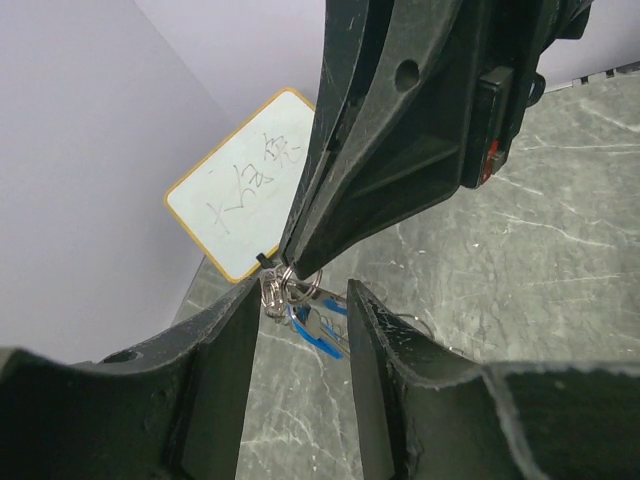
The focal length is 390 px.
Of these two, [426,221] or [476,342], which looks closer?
[476,342]

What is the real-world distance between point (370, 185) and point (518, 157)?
17.79 inches

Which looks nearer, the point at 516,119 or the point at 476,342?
the point at 516,119

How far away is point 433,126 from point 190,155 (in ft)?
2.273

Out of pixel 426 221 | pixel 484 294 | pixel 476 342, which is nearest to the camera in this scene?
pixel 476 342

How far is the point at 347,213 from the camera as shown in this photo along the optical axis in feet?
0.487

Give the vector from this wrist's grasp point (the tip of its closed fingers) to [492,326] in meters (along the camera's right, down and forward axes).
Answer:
(0.178, 0.068, 0.253)

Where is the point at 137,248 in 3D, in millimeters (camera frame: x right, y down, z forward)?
(-311, 10, 667)

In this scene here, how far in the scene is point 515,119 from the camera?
0.485 feet

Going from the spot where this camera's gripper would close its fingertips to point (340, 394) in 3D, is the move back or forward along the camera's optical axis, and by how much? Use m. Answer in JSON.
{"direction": "forward", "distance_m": 0.294}

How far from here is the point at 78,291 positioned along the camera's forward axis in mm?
584

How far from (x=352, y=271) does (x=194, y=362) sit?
47.6cm

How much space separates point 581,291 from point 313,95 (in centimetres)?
55.5

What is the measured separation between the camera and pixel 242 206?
2.110 feet

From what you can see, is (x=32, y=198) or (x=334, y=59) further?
(x=32, y=198)

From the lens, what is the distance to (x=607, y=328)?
34.9 centimetres

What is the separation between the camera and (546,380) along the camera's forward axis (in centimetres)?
3.3

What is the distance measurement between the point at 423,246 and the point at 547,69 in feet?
1.126

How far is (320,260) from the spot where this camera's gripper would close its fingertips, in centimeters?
1.2

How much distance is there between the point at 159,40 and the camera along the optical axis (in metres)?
0.714

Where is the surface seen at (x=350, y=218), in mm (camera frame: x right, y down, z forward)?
(12, -9, 152)

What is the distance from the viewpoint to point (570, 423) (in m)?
0.031

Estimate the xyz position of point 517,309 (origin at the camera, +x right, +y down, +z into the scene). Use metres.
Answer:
(0.203, 0.069, 0.399)

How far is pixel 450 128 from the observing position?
14.6 cm

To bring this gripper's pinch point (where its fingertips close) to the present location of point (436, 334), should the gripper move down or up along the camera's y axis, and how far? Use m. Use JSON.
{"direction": "down", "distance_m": 0.082}

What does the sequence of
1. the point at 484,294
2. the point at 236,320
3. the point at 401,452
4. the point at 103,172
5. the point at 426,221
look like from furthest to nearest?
1. the point at 103,172
2. the point at 426,221
3. the point at 484,294
4. the point at 236,320
5. the point at 401,452

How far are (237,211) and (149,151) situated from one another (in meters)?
0.208
